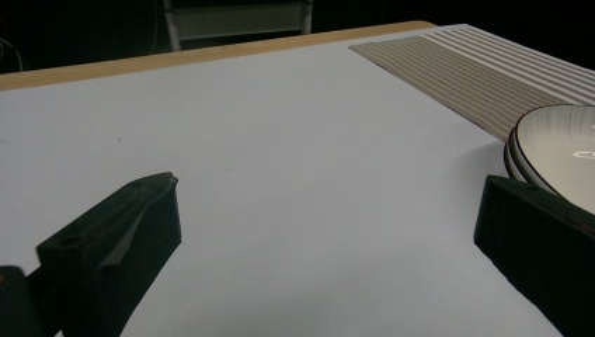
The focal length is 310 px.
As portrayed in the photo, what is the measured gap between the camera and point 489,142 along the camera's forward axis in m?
0.300

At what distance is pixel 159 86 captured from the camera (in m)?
0.343

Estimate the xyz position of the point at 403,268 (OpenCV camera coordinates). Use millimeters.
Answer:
(66, 63, 191)

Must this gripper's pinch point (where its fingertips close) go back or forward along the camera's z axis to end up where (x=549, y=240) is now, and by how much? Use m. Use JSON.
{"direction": "back", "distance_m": 0.048}

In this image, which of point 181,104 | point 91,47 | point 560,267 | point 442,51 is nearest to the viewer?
point 560,267

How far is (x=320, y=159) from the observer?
0.870 feet

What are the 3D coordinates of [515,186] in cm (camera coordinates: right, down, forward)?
(5.6, 0.4, 7.8)

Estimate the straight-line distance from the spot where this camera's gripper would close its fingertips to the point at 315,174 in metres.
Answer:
0.137

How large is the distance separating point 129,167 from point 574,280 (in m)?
0.264

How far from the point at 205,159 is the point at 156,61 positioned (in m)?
0.232

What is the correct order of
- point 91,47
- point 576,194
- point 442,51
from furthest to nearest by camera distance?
point 91,47
point 442,51
point 576,194

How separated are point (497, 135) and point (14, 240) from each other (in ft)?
1.329

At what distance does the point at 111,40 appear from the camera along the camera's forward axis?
1.353 meters

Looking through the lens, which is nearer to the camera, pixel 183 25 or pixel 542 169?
pixel 542 169

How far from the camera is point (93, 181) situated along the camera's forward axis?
229 mm

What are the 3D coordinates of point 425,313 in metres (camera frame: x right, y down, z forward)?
(0.072, 0.082, 0.171)

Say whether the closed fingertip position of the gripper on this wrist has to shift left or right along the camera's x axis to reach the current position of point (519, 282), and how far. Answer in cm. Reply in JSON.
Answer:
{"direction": "right", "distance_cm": 4.5}

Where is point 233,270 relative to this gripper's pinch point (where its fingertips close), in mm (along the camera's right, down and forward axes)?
(-48, 53, 69)

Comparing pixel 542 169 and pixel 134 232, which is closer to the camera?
pixel 134 232

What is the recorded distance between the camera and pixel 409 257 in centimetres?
19.8

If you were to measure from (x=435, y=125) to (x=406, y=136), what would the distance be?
4.4cm

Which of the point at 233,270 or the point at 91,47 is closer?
the point at 233,270

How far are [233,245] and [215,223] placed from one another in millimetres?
22

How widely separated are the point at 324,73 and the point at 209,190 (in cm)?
23.6

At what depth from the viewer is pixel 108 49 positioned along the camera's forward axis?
1.373m

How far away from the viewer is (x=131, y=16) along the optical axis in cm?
139.9

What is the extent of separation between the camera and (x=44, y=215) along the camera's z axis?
0.203 m
